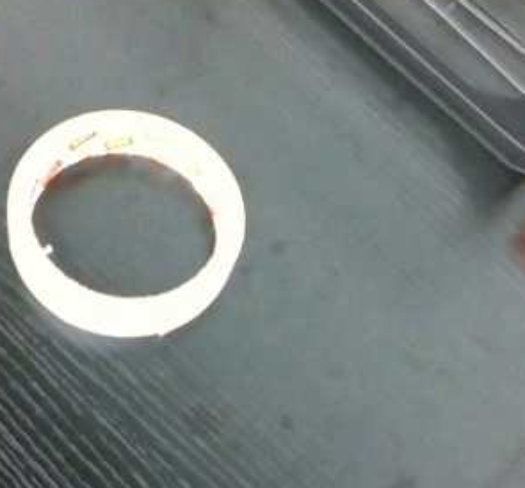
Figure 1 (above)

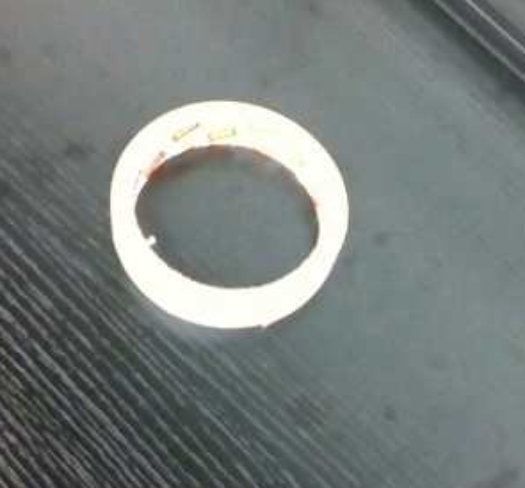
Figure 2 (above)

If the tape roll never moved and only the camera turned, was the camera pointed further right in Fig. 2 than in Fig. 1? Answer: no
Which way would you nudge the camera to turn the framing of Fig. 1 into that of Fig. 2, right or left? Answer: left
